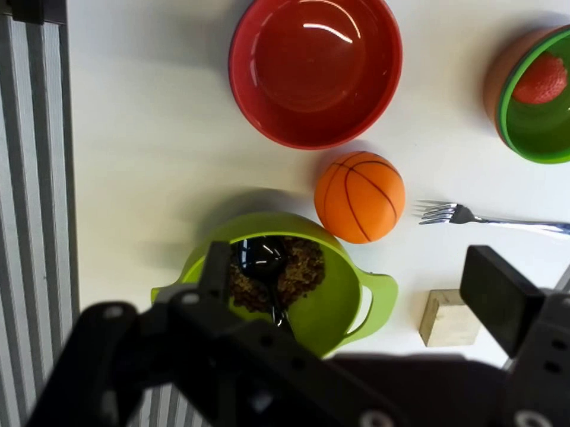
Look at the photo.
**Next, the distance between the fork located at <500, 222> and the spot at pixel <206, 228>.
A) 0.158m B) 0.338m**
B

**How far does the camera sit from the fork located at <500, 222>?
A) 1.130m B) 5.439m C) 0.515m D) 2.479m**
C

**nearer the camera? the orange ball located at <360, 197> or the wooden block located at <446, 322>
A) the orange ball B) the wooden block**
A

